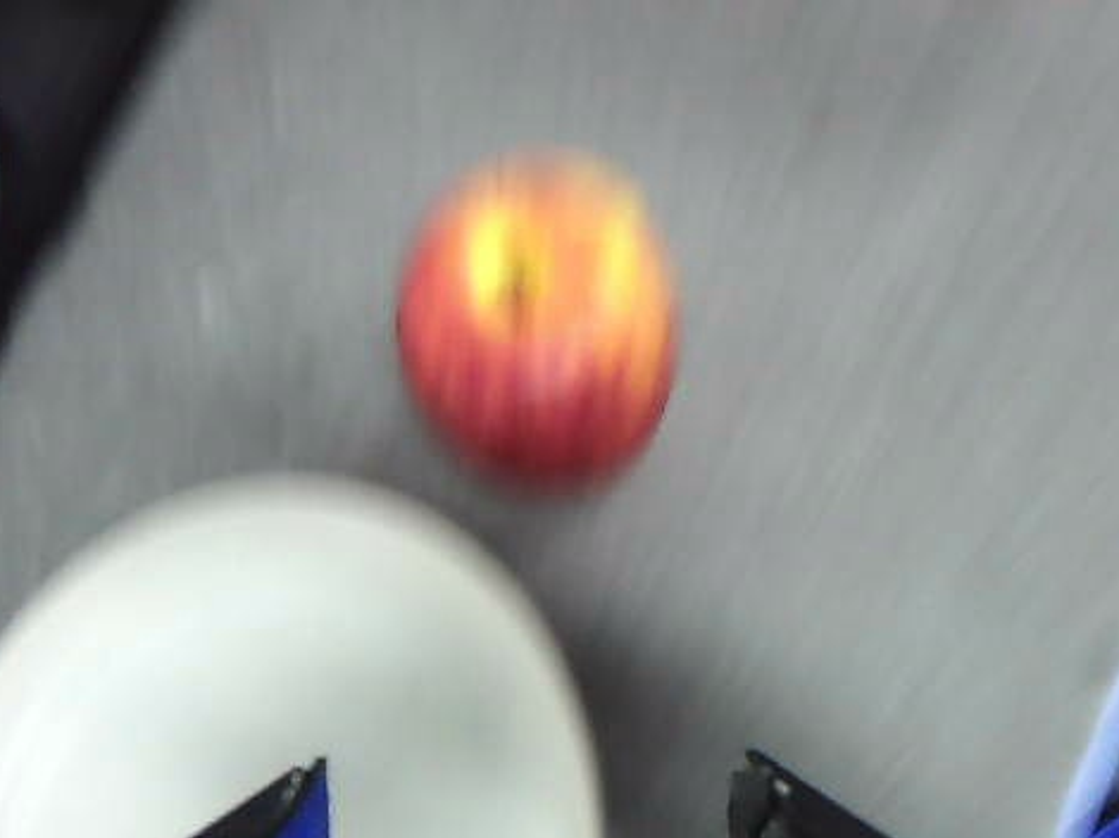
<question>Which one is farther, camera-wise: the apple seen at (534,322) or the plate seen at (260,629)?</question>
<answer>The plate.</answer>
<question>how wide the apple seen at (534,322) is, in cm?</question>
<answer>7 cm.</answer>
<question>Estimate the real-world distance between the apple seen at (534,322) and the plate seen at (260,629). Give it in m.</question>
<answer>0.13 m.</answer>
